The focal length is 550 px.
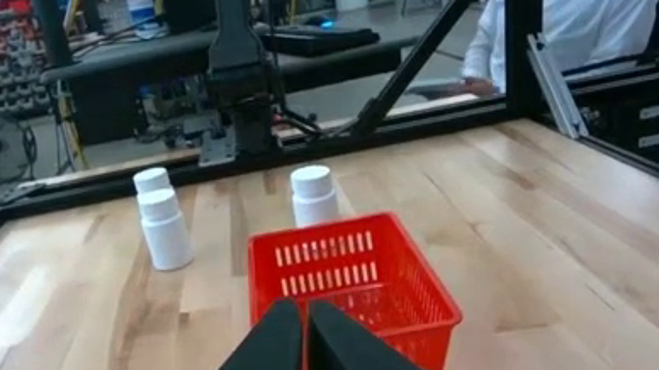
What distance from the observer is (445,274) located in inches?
17.25

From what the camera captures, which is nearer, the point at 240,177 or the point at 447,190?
the point at 447,190

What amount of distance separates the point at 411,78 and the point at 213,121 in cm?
33.9

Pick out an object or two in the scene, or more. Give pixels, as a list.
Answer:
- white shirt (571, 2)

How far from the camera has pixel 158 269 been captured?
51.4 cm

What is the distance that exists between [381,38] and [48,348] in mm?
939

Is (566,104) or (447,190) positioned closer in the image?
(447,190)

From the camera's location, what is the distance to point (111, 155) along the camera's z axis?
1099 mm

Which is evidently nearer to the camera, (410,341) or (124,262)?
(410,341)

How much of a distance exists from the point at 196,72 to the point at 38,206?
457mm

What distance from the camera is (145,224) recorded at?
501 millimetres

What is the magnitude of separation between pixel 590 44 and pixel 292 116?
525mm

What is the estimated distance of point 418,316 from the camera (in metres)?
0.353

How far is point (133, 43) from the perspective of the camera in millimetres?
1160

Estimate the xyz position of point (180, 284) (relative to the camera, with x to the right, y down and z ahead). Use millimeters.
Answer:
(-136, 90, 483)

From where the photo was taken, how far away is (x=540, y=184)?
0.586 meters

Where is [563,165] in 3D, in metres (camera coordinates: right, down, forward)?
(0.244, -0.019, 0.623)

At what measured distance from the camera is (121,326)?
1.401 ft
